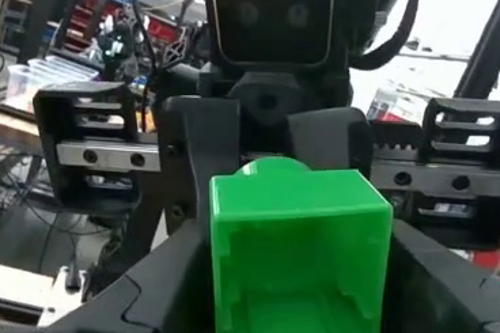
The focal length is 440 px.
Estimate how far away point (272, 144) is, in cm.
15.7
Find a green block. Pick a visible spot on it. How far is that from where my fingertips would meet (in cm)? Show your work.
Where the fingertips would meet: pixel (293, 245), depth ≈ 11.0 cm
Green block: pixel (299, 219), depth ≈ 7.6 cm
Forward = object depth − fingertip depth = 7.6 − 11.0 = -3.4 cm
Right of the fingertips ≈ -0.2 cm
Down from the fingertips ≈ -1.0 cm
Total distance = √(forward² + right² + down²) = √((-3.4)² + (-0.2)² + (-1.0)²) = 3.5 cm
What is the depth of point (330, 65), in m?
0.164
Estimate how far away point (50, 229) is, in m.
2.307
